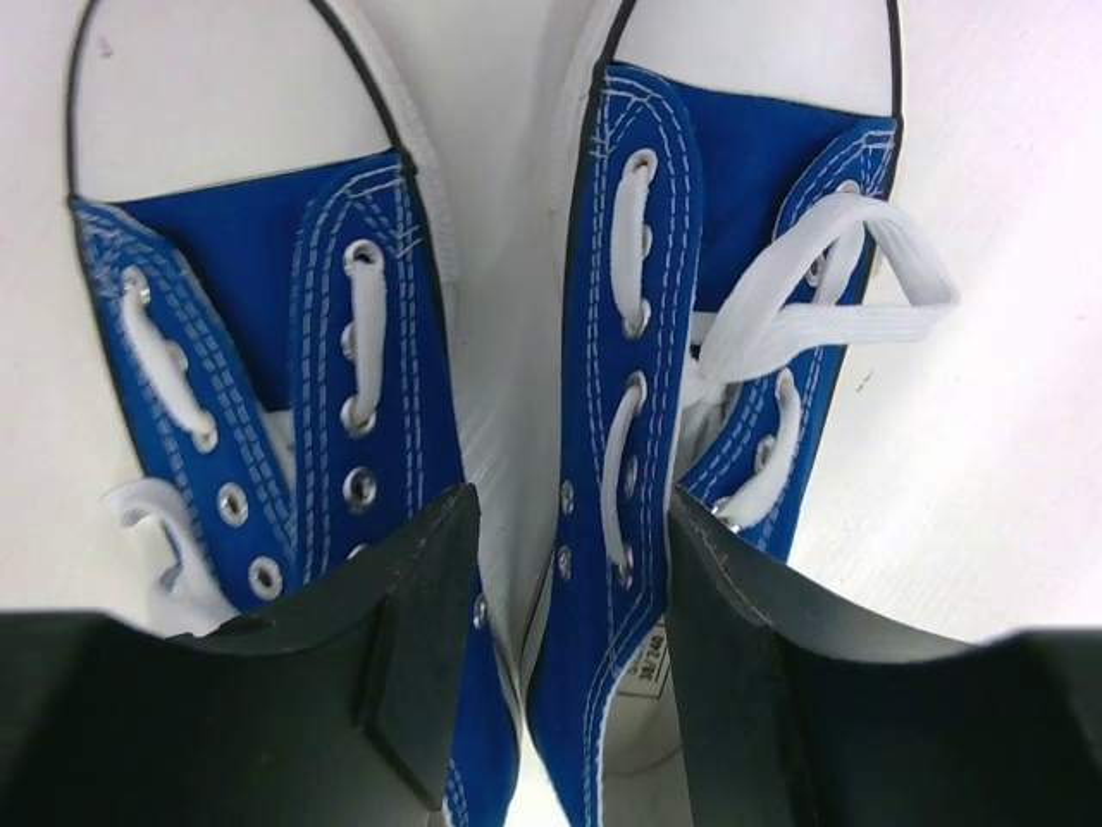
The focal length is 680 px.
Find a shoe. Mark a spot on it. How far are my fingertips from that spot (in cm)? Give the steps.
Where the fingertips would meet: at (564, 501), depth ≈ 14.9 cm
Shoe: at (266, 242), depth ≈ 15.1 cm
Forward = object depth − fingertip depth = 15.1 − 14.9 = 0.2 cm
Right of the fingertips ≈ -6.7 cm
Down from the fingertips ≈ -5.8 cm
Total distance = √(forward² + right² + down²) = √(0.2² + (-6.7)² + (-5.8)²) = 8.9 cm
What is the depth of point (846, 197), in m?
0.15
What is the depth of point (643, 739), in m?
0.21
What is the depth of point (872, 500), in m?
0.22
